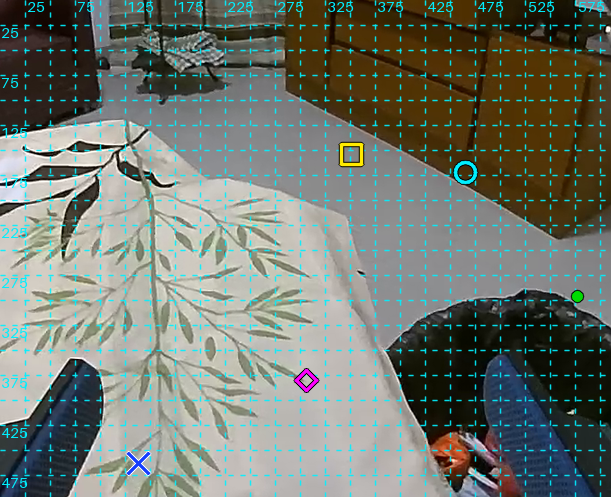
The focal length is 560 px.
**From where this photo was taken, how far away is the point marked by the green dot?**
1.22m

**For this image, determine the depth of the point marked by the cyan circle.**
1.63m

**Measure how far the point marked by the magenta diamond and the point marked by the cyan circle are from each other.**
1.49m

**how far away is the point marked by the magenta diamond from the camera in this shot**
0.25m

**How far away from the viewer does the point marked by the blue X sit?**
0.21m

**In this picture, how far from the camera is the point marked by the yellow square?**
1.82m

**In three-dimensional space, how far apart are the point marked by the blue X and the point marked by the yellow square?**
1.67m

